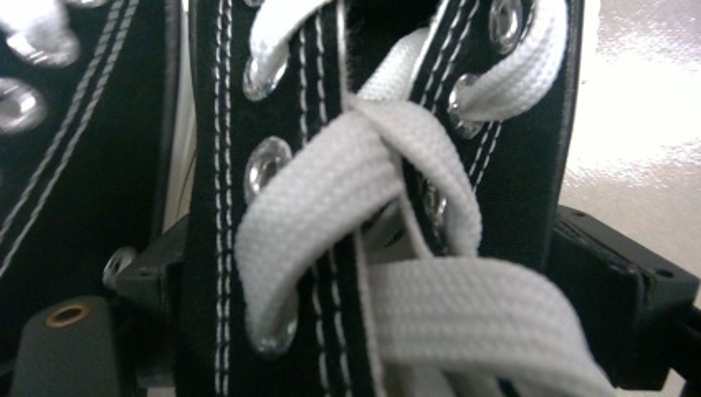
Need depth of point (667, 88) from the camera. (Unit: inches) 11.1 in.
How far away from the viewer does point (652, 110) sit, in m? 0.284 m.
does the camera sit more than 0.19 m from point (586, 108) Yes.
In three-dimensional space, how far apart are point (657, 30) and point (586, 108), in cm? 7.8 cm.
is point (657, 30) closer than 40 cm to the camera Yes.
